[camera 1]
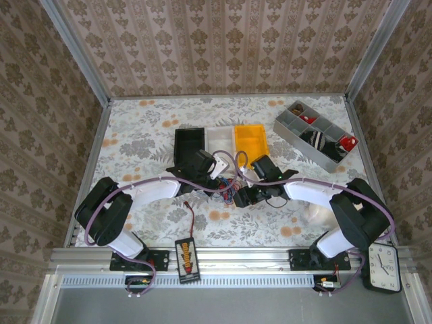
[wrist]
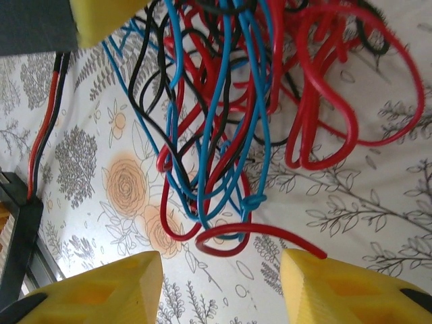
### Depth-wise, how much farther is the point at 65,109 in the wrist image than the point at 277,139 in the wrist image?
How much farther the point at 65,109 in the wrist image is than the point at 277,139 in the wrist image from the camera: 89 millimetres.

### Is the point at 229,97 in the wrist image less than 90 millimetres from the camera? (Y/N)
N.

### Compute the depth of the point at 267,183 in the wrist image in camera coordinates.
The point at 267,183 in the wrist image has a depth from the camera of 121 millimetres.

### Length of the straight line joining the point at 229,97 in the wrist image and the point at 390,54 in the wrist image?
The point at 229,97 in the wrist image and the point at 390,54 in the wrist image are 67 millimetres apart.

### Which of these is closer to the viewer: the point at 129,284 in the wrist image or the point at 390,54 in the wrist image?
Comparing the point at 129,284 in the wrist image with the point at 390,54 in the wrist image, the nearer to the camera is the point at 129,284 in the wrist image.

